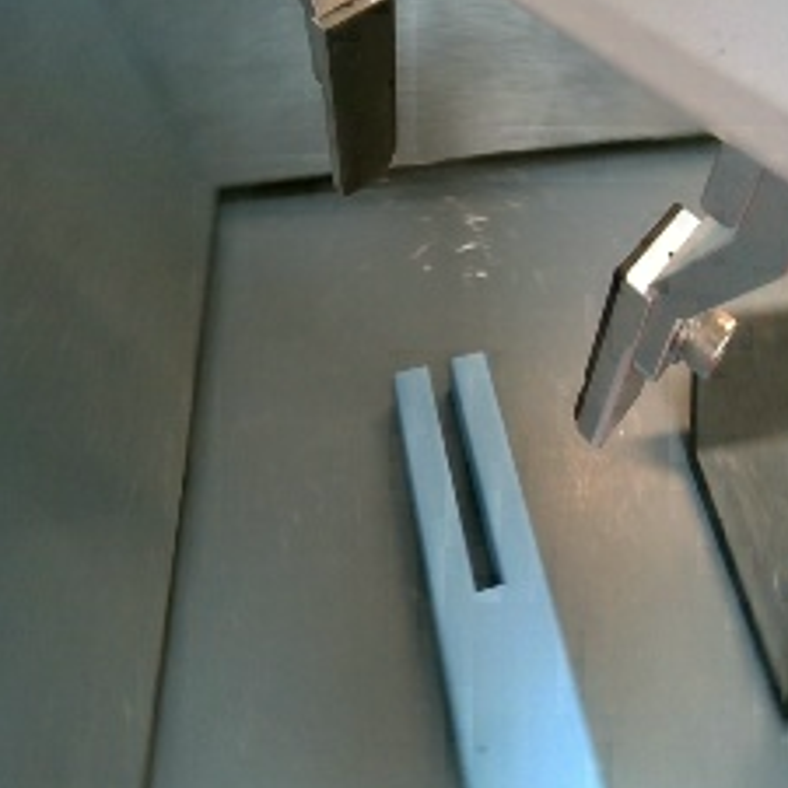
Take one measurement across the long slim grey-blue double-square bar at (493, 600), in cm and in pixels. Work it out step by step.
Real size ≈ 3.9 cm
Edge pixels: (435, 615), (548, 587)
Size in the image = √((548 − 435)² + (615 − 587)²) = 116 px
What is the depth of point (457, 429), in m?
0.233
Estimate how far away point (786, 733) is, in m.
0.182
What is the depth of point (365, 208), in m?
0.294
